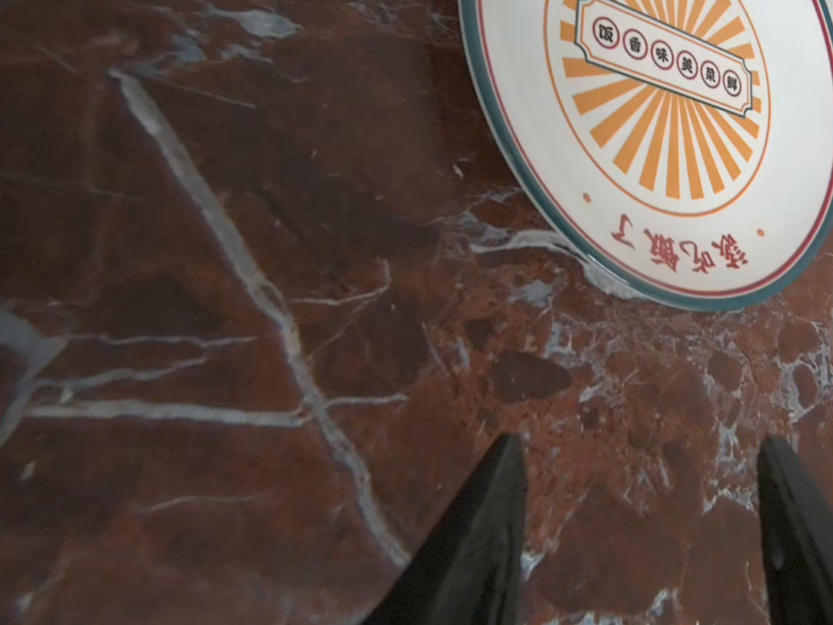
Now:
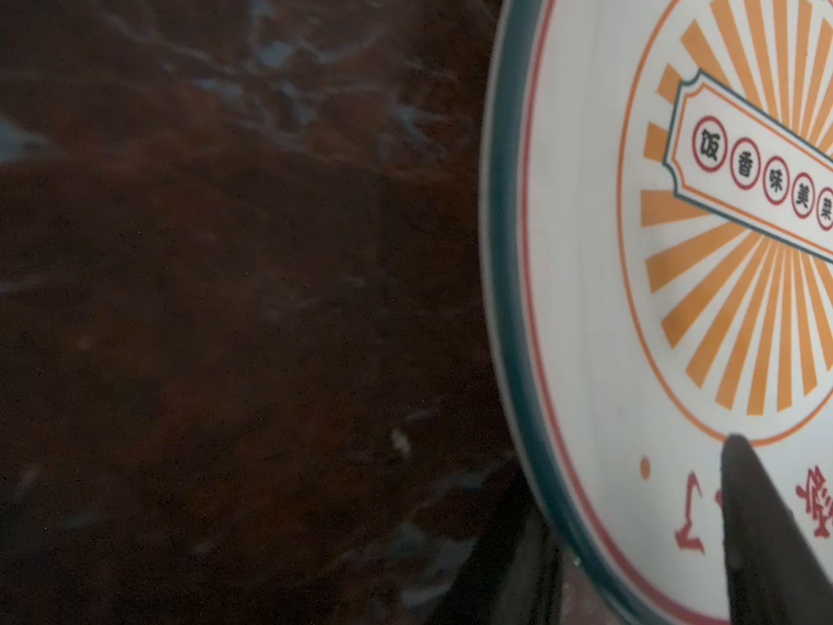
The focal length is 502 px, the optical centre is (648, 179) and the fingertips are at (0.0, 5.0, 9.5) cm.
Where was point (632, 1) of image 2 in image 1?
out of view
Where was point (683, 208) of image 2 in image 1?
[593, 69]
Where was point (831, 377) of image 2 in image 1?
[736, 185]
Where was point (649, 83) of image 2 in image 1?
out of view
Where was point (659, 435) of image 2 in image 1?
[595, 186]
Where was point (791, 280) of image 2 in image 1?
[688, 118]
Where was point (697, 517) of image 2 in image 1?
[629, 234]
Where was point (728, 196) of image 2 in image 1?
[625, 63]
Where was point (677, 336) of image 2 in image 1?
[603, 141]
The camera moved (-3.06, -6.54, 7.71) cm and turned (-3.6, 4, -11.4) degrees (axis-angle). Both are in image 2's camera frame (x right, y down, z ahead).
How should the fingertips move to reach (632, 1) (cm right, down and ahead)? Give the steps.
Same point in image 1: out of view, so can't triangulate
Depth ≈ 9.7 cm
Right of the camera ≈ -0.3 cm
Down from the camera ≈ -3.2 cm
Offset = (right, down, depth) - fingertips = (-0.3, -3.2, 9.7) - (0.0, 5.0, 9.5) = (-0.3, -8.2, 0.2) cm
Would the fingertips close on that exact spot? no
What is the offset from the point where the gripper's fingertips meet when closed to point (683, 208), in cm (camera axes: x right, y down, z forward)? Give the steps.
Same point in image 1: (593, 69)
Lens distortion: small
Corrected for the turn = (593, 69) rotated by (3.6, -4, 11.4) degrees = (583, 22)
Shift in y = 22 - 208 = -186 px
Pixels from centre = 22 - 179 = -157 px
Depth = (focal length × move down - pixels from centre × move ahead) / shift = (502 × (-6.54) - (-157) × 7.71) / (-186) = (-3283.08 - (-1210.47)) / (-186) = -2072.61 / (-186) = 11.1 cm
Right of the camera = (x - centre x) × depth / focal length = (683 - 648) × 11.1 / 502 = 0.8 cm
Down from the camera = (y - centre y) × depth / focal length = (208 - 179) × 11.1 / 502 = 0.6 cm
Offset = (right, down, depth) - fingertips = (0.8, 0.6, 11.1) - (0.0, 5.0, 9.5) = (0.8, -4.4, 1.6) cm
Would the fingertips close on that exact spot? no
